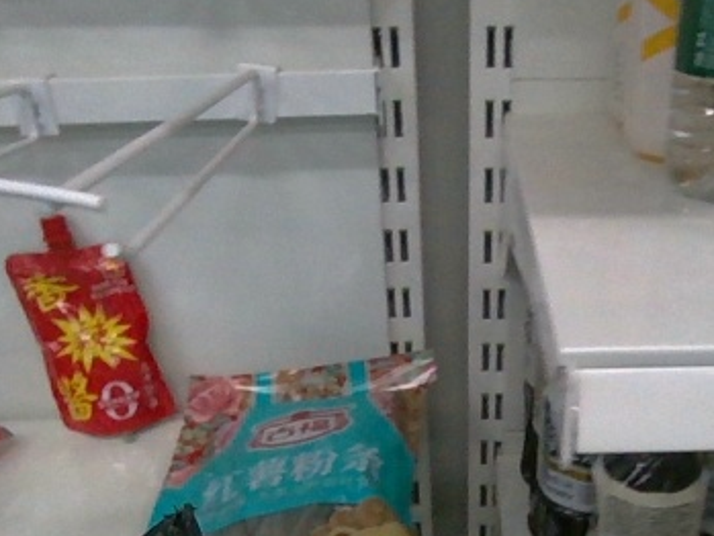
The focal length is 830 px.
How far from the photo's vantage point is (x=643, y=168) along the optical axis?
0.46 m

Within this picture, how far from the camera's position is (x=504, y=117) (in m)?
0.59

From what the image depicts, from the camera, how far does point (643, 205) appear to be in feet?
1.32

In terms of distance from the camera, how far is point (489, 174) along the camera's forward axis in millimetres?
614

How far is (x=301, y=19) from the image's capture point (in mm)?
576

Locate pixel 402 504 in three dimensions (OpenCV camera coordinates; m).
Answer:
(0.029, 0.154, 0.525)

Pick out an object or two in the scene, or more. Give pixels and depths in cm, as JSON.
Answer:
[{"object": "red pouch", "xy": [93, 342], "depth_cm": 66.3}]

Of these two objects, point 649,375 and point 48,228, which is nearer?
point 649,375

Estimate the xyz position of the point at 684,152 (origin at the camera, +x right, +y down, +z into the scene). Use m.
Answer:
(0.163, -0.058, 0.403)

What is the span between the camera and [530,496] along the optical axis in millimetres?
645

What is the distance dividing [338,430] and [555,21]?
0.32 m

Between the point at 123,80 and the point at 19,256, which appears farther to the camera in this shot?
the point at 19,256

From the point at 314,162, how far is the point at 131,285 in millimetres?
170

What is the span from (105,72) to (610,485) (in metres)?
0.43

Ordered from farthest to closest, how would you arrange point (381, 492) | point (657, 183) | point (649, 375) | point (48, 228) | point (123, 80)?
point (48, 228)
point (123, 80)
point (381, 492)
point (657, 183)
point (649, 375)

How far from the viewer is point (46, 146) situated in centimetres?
62.1

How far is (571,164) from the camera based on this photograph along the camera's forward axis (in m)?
0.47

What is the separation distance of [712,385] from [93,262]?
19.62 inches
